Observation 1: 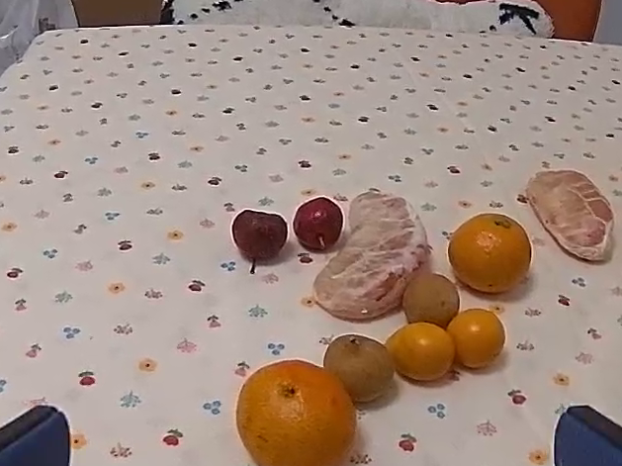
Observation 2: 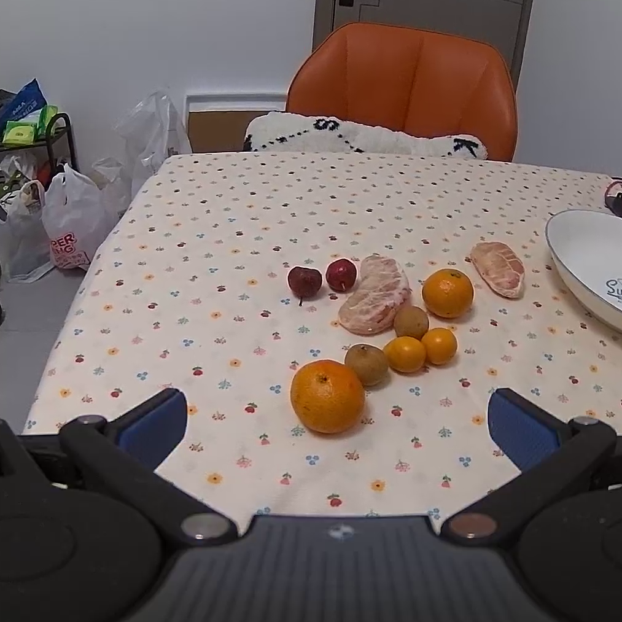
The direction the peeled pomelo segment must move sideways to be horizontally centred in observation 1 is left.
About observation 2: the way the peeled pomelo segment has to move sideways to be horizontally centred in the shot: left.
